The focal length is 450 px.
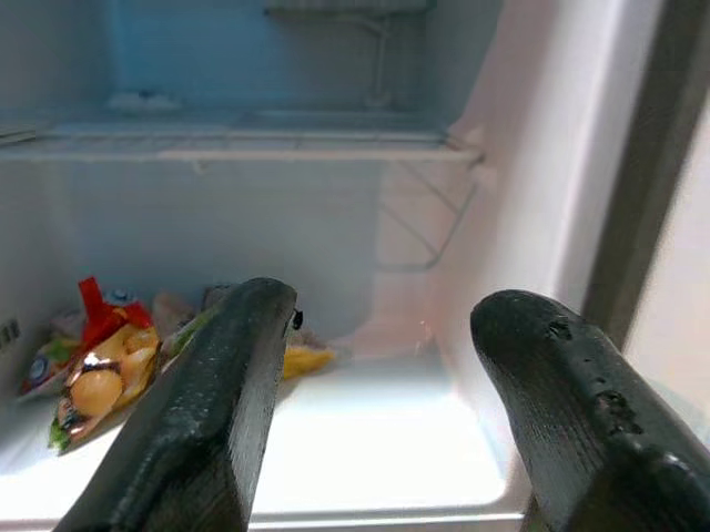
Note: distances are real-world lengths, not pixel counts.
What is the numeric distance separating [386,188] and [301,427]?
0.698 feet

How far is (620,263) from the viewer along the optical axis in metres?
0.189

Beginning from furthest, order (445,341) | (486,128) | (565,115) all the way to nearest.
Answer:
(445,341) > (486,128) > (565,115)

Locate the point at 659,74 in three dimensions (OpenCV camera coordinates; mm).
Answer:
(114, -70, 169)

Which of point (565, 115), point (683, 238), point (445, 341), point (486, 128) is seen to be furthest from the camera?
point (445, 341)

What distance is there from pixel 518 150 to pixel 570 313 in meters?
0.188

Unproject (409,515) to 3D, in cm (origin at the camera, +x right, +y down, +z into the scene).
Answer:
(3.2, 14.8, 26.3)

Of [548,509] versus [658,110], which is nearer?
[548,509]

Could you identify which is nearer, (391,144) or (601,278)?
(601,278)

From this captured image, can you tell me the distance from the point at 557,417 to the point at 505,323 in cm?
2.2

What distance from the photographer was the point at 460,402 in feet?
1.091

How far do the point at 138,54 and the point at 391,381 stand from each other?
425 millimetres

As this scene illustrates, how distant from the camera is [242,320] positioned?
76mm

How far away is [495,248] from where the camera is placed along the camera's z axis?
0.926ft

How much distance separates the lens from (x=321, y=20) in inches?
18.47

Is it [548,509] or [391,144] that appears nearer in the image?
[548,509]

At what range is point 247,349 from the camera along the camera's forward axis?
0.228 feet

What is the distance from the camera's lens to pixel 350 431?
0.312 metres

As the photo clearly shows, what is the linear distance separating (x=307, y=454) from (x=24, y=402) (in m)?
0.219

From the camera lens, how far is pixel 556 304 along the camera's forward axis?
8.5cm

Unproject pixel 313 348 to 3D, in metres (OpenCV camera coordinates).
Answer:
(-0.034, 0.071, 0.369)

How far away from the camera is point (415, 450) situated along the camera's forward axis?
29.7cm

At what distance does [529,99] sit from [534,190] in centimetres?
4.8
